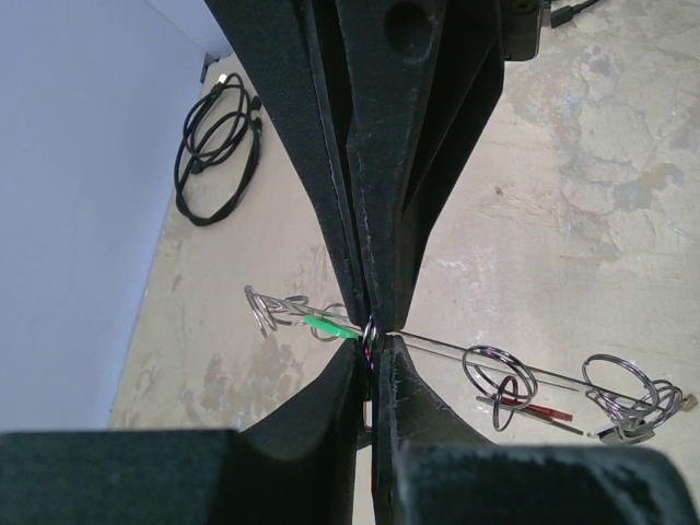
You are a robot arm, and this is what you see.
Is it more than 0.2 m from the camera to the surface at (x=488, y=267)?
Answer: yes
How far is the surface at (x=543, y=433) from where the picture was taken in m?
Answer: 0.307
The surface at (x=97, y=300) is how far from the camera in m?
Answer: 0.671
Of the two, the surface at (x=211, y=221) and the surface at (x=498, y=118), which one is farther back?
Answer: surface at (x=211, y=221)
